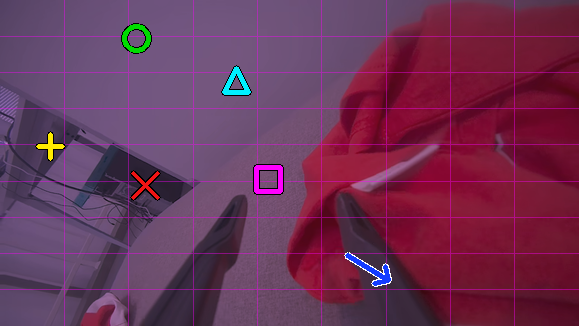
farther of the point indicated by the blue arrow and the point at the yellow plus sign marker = The point at the yellow plus sign marker
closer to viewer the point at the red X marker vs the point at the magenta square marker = The point at the magenta square marker
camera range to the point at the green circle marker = 45 centimetres
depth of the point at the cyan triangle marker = 53 centimetres
